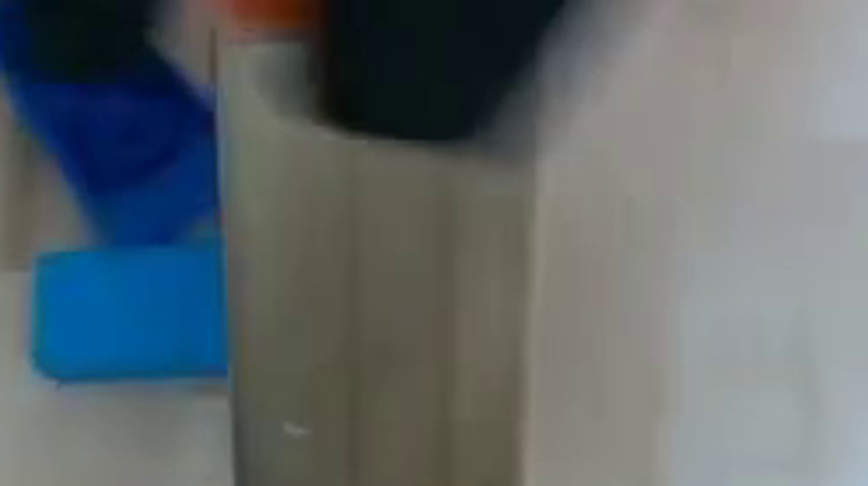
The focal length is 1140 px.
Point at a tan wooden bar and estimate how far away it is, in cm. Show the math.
Pixel: (365, 414)
Edges: (236, 436), (523, 425)
Size in the image = √((523 - 236)² + (436 - 425)²) = 287 px
Actual size ≈ 2.3 cm
Distance = focal length · actual size / size in the image = 1140 · 2.3 / 287 = 9.1 cm
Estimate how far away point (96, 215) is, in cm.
22.3
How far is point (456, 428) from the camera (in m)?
0.091
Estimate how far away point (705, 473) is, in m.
0.198
